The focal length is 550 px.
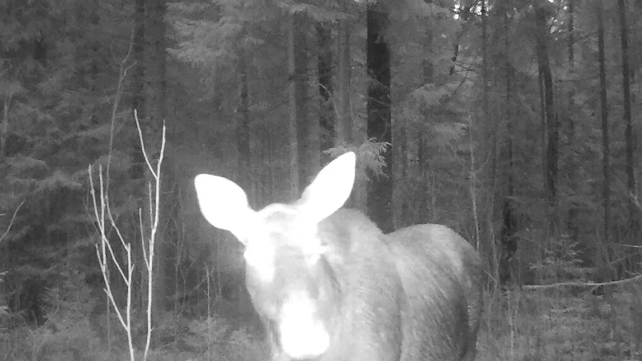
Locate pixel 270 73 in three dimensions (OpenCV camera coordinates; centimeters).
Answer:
(-116, -248, 1273)

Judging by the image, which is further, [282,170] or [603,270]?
[282,170]

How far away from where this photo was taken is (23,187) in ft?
30.9

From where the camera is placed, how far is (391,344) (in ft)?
8.58

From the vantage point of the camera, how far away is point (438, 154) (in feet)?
61.5

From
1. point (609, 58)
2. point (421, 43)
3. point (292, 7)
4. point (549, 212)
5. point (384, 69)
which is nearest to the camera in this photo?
point (292, 7)

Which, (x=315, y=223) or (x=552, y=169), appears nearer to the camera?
(x=315, y=223)

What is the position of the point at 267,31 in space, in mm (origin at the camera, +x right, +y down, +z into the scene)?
(-789, -2185, 8027)

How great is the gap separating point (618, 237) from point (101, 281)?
10303mm

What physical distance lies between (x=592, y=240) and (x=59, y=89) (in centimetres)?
969

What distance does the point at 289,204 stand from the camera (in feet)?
8.48

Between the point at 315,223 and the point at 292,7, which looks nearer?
the point at 315,223

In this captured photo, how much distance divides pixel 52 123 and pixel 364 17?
580 cm

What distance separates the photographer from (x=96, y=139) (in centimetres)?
1086

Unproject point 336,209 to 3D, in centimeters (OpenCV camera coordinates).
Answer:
(8, 15, 279)

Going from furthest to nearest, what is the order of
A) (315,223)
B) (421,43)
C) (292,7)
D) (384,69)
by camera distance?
(421,43)
(384,69)
(292,7)
(315,223)

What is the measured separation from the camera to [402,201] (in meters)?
11.5

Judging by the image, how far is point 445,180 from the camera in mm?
18109

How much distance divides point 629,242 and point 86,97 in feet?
32.0

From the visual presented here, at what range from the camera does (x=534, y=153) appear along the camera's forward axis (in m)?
19.8

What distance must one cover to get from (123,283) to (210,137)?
22.9 ft

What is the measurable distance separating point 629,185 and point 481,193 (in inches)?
199

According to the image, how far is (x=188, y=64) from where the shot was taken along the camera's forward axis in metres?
13.2
